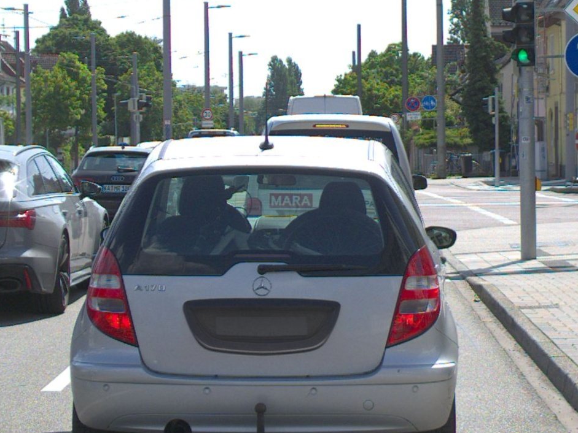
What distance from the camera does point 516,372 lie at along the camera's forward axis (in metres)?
14.2

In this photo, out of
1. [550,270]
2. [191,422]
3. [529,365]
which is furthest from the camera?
[550,270]

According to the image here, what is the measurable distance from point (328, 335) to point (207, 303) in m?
0.55

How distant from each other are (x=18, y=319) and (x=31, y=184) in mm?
1149

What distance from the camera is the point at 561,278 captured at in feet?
72.3

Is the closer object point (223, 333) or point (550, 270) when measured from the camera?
point (223, 333)

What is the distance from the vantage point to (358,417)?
8828 mm

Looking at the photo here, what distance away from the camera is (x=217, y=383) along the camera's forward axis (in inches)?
351

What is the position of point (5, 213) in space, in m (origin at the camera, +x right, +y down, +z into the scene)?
(-2.32, -0.02, 17.30)

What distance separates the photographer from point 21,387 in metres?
13.2

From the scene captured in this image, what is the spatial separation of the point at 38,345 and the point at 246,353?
7063 mm

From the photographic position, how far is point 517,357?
15319 mm

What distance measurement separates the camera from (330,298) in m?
8.90

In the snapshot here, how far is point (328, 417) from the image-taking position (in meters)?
8.83

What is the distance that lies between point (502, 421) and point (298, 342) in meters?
3.16

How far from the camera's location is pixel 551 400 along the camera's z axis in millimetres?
12770

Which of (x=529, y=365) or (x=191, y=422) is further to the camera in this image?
(x=529, y=365)

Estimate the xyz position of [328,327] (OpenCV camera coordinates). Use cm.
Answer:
(17, 47, 887)

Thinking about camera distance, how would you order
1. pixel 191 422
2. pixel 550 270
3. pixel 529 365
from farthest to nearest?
pixel 550 270
pixel 529 365
pixel 191 422

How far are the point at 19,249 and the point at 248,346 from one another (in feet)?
28.3

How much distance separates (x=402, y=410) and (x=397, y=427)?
71 mm

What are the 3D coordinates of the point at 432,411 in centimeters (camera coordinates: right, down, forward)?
(61, 82, 887)
